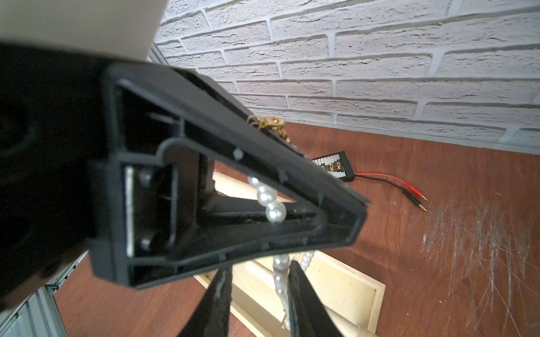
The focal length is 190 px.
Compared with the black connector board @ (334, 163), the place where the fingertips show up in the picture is lower.
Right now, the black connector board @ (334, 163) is 14.6 inches from the gripper tips.
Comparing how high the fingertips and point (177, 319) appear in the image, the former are higher.
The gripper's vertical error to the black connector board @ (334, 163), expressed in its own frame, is 3.8 inches down.
